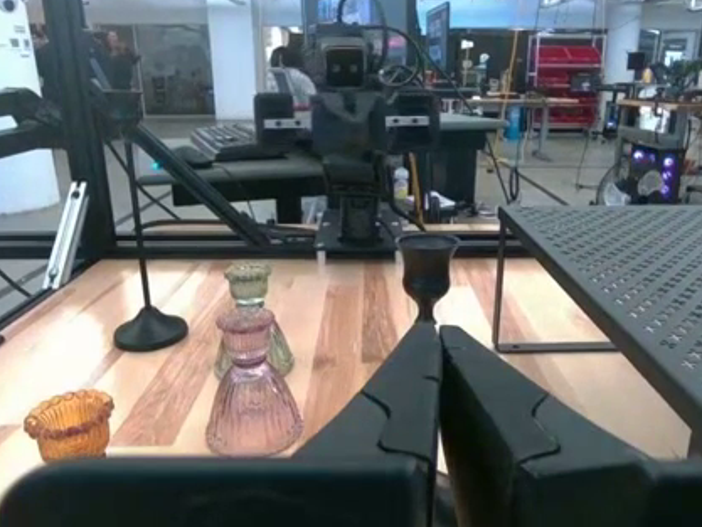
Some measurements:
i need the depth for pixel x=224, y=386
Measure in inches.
It's roughly 15.4 inches from the lens.
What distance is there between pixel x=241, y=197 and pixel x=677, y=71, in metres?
4.050 metres
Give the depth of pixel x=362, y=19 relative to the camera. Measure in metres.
1.102 metres from the camera.
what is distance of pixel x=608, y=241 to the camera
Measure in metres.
It's about 0.376 metres away.
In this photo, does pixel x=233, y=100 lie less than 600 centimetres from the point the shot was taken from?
Yes.
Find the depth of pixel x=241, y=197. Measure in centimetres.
Looks like 105.3 centimetres.
